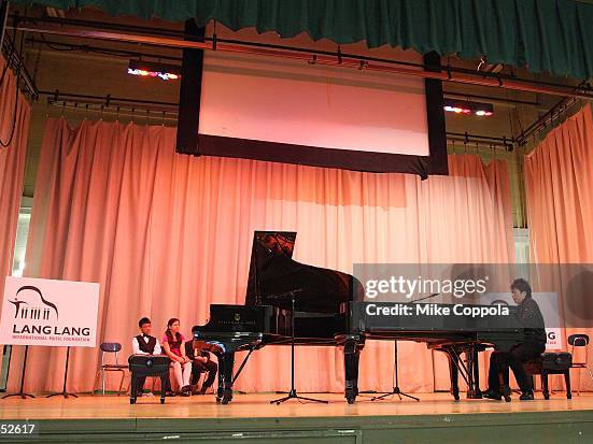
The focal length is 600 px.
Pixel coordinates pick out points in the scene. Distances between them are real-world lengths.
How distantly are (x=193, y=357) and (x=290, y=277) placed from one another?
98.6 inches

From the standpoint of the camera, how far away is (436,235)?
948 centimetres

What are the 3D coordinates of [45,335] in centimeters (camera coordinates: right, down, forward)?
(-257, 117, 612)

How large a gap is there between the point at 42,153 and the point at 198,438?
6.54 meters

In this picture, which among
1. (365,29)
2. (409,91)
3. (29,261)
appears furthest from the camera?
(29,261)

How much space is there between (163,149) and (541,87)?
5279mm

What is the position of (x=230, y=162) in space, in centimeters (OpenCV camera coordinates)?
(-98, -89, 896)

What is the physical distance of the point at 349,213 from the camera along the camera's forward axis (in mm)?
9254

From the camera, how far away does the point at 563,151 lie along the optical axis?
8971mm

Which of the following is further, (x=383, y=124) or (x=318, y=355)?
(x=318, y=355)

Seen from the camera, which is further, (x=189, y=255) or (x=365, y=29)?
(x=189, y=255)

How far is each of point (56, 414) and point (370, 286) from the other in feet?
19.5

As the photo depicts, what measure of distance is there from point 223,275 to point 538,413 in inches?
217

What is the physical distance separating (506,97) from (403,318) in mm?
6466

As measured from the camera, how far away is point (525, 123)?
10.2m

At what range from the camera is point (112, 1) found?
5.11 meters

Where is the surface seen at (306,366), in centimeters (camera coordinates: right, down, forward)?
(14, 207, 859)

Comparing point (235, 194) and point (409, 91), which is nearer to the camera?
point (409, 91)

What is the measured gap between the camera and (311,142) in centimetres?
641

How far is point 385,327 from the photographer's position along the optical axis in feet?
17.0

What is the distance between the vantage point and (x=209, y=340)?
17.1 feet

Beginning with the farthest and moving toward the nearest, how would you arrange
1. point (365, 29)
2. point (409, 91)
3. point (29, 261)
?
1. point (29, 261)
2. point (409, 91)
3. point (365, 29)

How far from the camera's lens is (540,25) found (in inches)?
239
